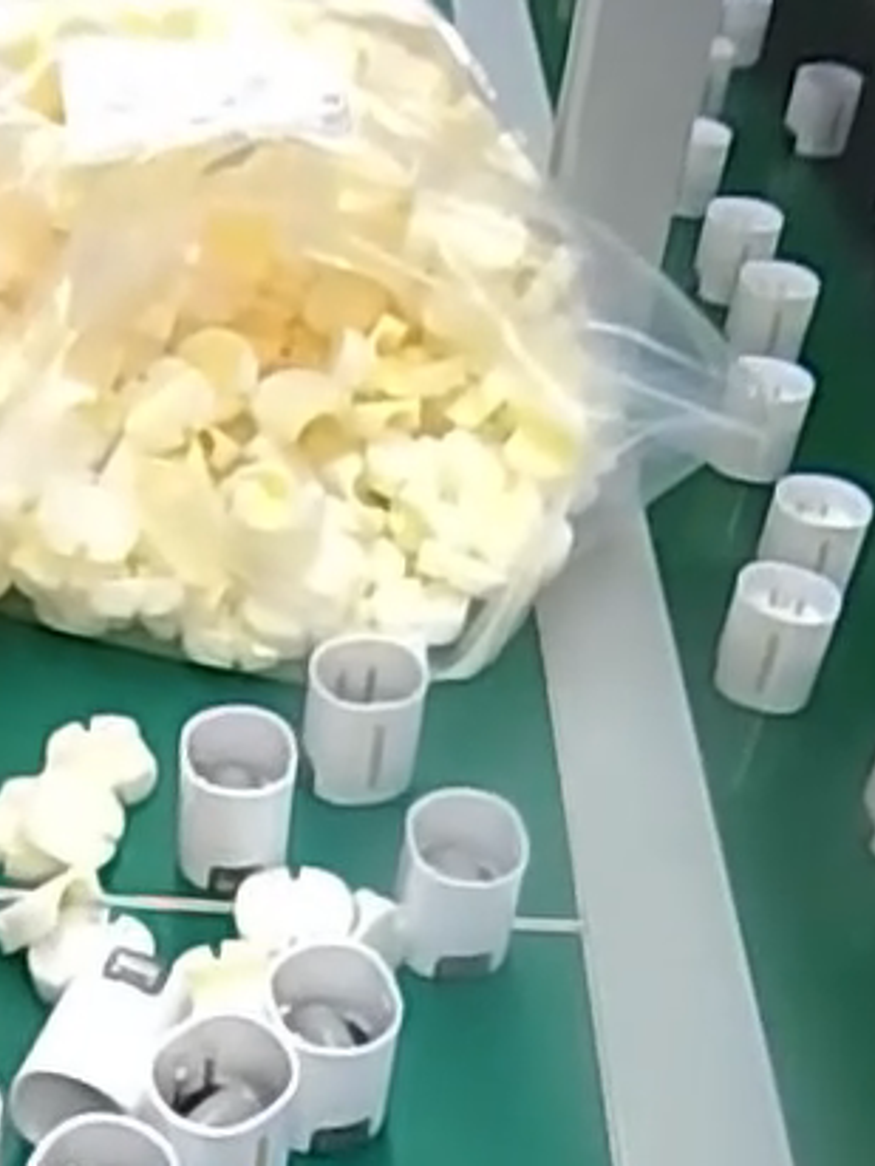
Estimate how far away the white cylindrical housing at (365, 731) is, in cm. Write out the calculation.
Opposite edges: (365, 634), (365, 806)
True size ≈ 4.5 cm
Size in pixels = 806 - 634 = 172 px
Focal length ≈ 1800 px
Distance = focal length · true size / size in pixels = 1800 · 4.5 / 172 = 47.1 cm
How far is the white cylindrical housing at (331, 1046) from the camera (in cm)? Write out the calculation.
Opposite edges: (322, 941), (351, 1146)
True size ≈ 4.5 cm
Size in pixels = √((351 - 322)² + (1146 - 941)²) = 207 px
Distance = focal length · true size / size in pixels = 1800 · 4.5 / 207 = 39.1 cm
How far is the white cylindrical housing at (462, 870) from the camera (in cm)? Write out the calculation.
Opposite edges: (470, 787), (443, 976)
True size ≈ 4.6 cm
Size in pixels = √((470 - 443)² + (976 - 787)²) = 191 px
Distance = focal length · true size / size in pixels = 1800 · 4.6 / 191 = 43.4 cm
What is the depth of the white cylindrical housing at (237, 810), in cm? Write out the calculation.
Opposite edges: (234, 705), (230, 894)
True size ≈ 4.6 cm
Size in pixels = √((234 - 230)² + (894 - 705)²) = 189 px
Distance = focal length · true size / size in pixels = 1800 · 4.6 / 189 = 43.8 cm
